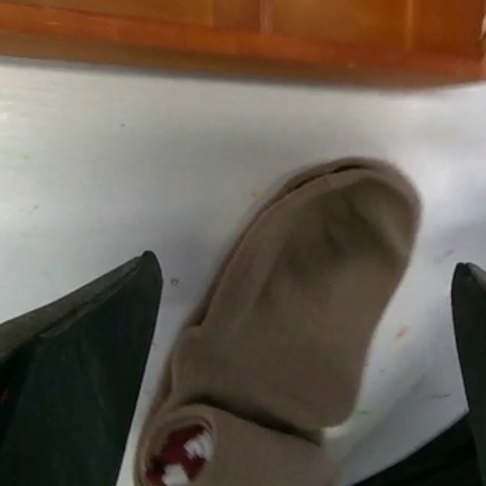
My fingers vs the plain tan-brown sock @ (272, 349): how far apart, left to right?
1.5 cm left
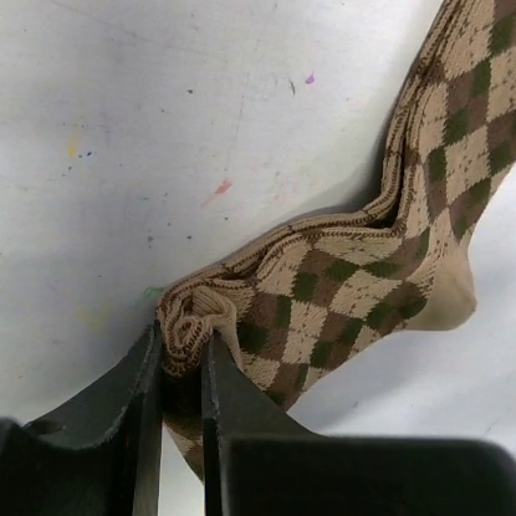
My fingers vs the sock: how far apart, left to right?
4.5 cm right
